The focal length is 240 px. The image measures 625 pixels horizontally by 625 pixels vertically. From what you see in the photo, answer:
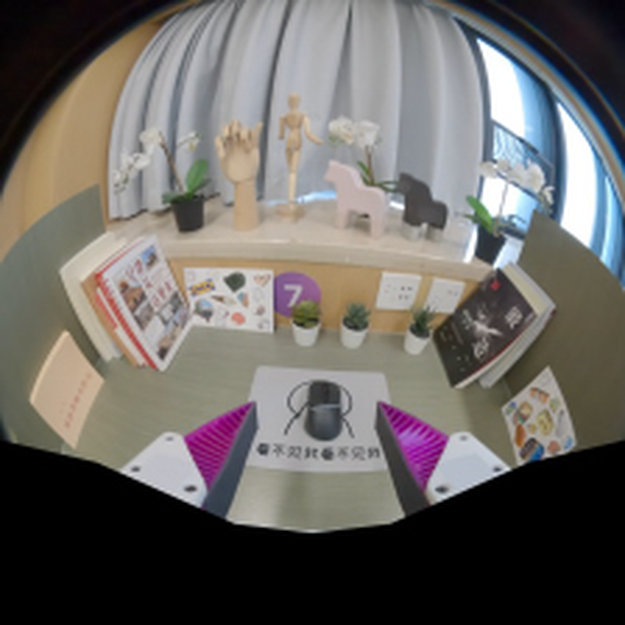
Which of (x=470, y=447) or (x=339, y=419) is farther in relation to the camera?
(x=339, y=419)

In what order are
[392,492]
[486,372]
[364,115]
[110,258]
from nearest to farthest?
[392,492] < [110,258] < [486,372] < [364,115]

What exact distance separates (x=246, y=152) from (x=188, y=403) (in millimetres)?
488

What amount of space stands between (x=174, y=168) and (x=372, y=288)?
511mm

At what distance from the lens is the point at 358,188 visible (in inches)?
17.46

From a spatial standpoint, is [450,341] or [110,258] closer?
[110,258]

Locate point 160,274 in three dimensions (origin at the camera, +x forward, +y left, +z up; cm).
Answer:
(44.2, 32.4, 7.8)

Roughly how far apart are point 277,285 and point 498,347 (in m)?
0.467

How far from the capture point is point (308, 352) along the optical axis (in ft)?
1.659

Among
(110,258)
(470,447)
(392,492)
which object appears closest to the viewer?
(470,447)

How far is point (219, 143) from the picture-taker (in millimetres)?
354

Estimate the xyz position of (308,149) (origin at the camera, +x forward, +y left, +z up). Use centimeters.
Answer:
(64.1, 1.4, 50.7)

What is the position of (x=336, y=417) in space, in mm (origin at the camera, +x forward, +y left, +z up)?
(354, -36, -164)

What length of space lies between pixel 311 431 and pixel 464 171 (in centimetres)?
88.9

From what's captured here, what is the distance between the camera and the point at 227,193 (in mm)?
660

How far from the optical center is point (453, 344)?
1.577 feet

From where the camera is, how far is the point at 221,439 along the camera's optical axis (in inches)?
4.13

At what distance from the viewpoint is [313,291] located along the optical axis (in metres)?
0.506

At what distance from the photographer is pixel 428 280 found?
1.551 feet

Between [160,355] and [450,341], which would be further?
[450,341]

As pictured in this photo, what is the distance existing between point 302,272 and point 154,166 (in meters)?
0.570

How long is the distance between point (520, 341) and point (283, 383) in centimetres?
48.3

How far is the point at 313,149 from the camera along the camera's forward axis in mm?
648
